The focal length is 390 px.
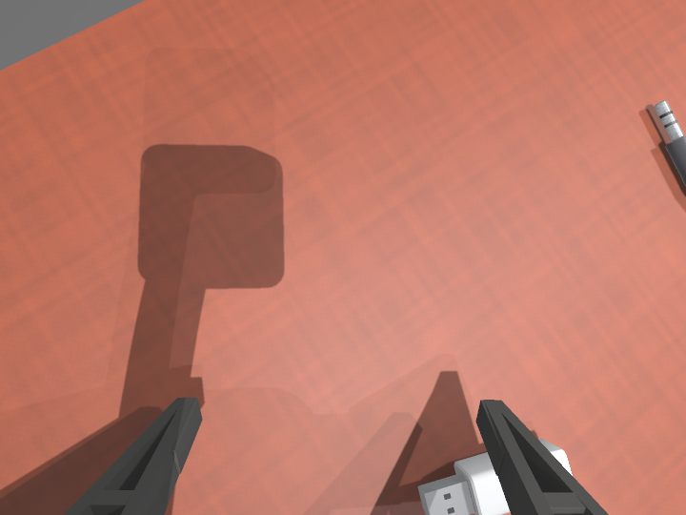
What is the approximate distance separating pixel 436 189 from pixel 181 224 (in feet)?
0.257

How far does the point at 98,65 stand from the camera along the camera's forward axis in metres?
0.118

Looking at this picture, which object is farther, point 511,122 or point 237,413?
point 511,122

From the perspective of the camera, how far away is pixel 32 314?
0.107 m

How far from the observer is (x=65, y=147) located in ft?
0.374

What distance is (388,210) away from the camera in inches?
4.75

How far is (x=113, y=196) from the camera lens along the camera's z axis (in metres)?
0.113

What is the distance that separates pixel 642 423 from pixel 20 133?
205 millimetres

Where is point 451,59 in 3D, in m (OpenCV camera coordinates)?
(0.036, -0.066, 0.130)

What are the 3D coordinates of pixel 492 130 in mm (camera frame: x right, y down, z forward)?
(49, -42, 128)

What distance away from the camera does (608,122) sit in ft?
0.435

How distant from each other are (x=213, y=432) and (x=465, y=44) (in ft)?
0.475

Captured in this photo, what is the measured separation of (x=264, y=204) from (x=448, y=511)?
0.319ft

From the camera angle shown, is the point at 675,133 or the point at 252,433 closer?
the point at 252,433

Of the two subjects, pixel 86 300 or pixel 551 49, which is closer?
pixel 86 300

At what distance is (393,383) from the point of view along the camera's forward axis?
0.113 meters

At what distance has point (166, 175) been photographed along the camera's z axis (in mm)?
116
